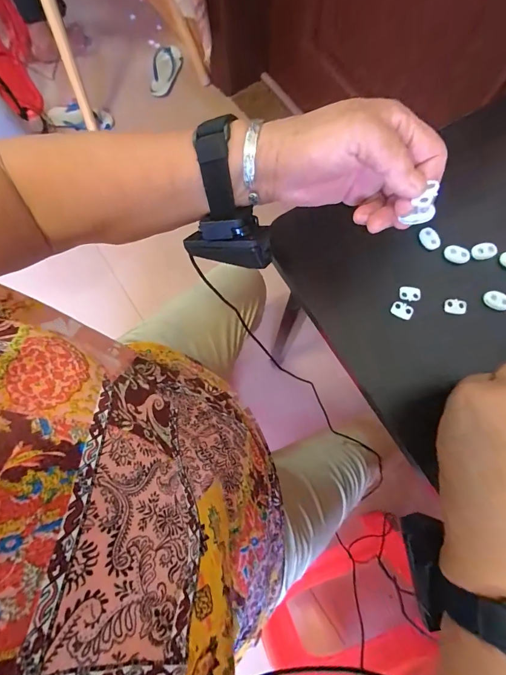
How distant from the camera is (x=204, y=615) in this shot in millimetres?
194

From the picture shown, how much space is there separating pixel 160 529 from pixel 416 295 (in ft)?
0.935

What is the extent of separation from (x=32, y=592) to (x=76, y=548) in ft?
0.080

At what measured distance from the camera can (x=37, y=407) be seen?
0.659 ft

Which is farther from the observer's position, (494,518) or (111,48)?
(111,48)

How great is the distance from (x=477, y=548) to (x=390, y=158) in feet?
0.762

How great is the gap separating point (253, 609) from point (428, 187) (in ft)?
1.271

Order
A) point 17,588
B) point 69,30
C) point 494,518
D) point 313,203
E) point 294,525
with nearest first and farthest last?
point 17,588 → point 494,518 → point 313,203 → point 294,525 → point 69,30

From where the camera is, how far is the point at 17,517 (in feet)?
0.550

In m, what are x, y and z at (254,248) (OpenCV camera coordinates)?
(0.001, -0.067, 0.270)

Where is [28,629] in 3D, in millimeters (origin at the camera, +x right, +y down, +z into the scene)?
(-92, 120, 142)

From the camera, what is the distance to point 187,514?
220mm

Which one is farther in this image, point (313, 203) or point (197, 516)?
point (313, 203)

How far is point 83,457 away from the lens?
20.1 cm

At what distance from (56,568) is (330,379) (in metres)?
0.890

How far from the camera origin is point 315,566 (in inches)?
31.50

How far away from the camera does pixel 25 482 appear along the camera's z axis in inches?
6.98

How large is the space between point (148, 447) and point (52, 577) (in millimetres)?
90

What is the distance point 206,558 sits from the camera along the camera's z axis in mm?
212

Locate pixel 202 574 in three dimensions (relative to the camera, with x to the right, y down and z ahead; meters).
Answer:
(-0.030, 0.138, 0.204)

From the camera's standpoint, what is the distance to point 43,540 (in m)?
0.166

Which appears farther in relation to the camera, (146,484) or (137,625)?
(146,484)

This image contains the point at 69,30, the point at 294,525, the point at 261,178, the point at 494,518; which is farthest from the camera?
the point at 69,30
